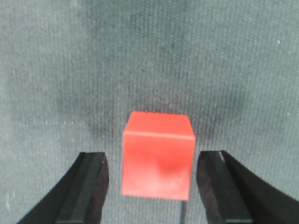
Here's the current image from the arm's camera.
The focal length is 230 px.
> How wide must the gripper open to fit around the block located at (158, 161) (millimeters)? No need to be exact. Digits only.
32
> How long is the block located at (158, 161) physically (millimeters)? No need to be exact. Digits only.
45
